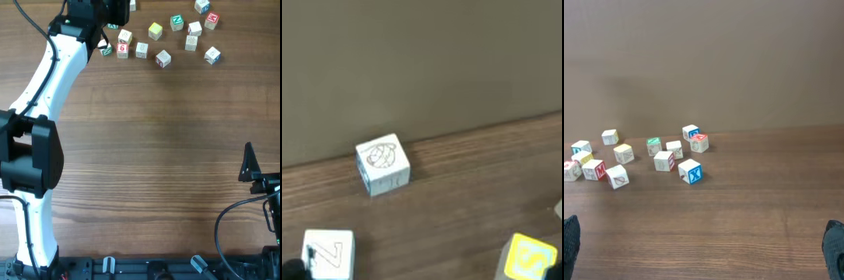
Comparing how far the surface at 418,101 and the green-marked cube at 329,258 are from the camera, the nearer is the green-marked cube at 329,258.
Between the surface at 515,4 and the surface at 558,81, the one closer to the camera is the surface at 515,4.
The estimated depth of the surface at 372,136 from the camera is 0.333 metres.
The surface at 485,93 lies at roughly 0.328 metres from the camera.
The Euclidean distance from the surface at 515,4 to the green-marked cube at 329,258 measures 0.189 metres.
